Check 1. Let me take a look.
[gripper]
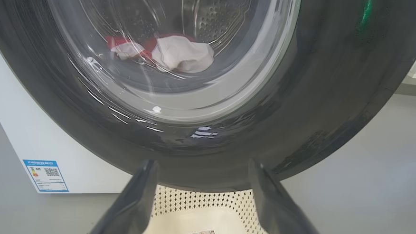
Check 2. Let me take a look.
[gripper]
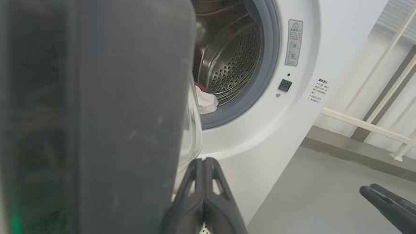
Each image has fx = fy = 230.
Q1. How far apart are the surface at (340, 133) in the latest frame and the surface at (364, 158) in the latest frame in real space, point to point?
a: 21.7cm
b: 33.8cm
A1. a

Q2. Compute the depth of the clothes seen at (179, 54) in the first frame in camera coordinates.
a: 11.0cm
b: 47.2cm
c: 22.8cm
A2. b

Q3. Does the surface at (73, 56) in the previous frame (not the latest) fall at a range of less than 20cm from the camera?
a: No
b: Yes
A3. a

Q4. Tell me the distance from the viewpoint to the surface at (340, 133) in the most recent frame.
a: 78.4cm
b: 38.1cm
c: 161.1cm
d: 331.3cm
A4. c

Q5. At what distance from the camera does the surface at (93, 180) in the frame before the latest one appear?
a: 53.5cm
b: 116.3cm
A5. a

